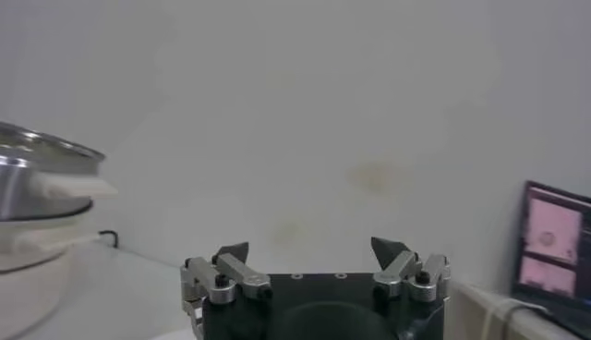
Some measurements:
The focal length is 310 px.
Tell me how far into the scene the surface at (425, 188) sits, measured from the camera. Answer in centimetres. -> 67.8 cm
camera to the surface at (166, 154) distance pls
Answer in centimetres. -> 68.8 cm
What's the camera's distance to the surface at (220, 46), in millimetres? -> 697 mm
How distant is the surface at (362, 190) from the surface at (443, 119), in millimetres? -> 243 mm
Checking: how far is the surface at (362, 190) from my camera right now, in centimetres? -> 67.8 cm
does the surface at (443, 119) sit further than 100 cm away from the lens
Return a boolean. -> false
